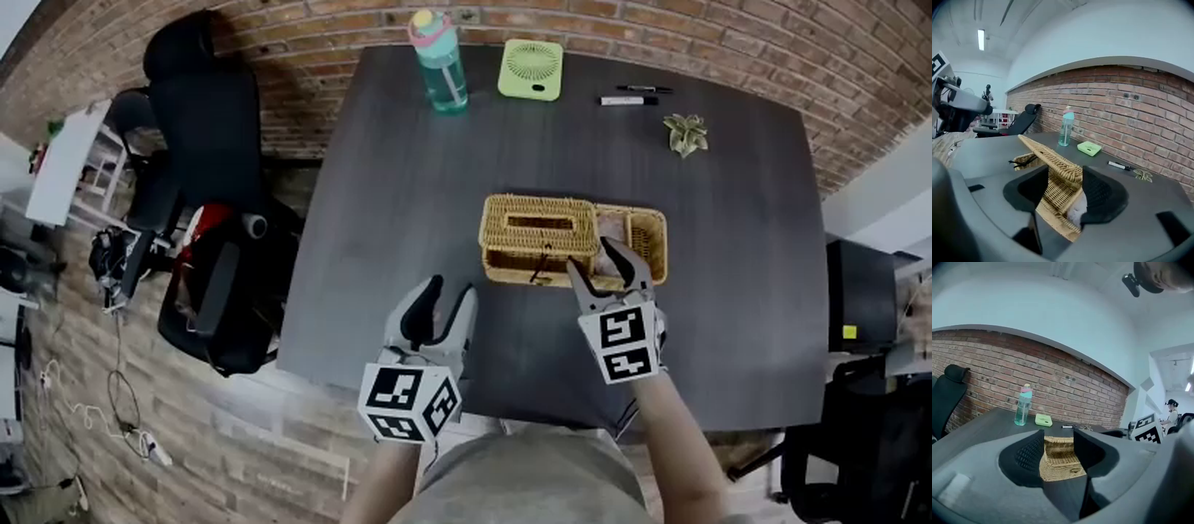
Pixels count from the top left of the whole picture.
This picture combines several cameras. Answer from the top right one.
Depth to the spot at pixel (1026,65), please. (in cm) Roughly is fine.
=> 124
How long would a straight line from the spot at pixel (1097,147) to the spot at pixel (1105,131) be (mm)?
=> 140
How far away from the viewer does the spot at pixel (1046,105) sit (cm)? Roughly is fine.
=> 102
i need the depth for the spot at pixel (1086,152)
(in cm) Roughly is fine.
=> 48
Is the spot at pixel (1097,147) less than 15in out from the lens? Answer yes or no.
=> No.
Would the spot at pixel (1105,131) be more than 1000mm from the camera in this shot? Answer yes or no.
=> No.
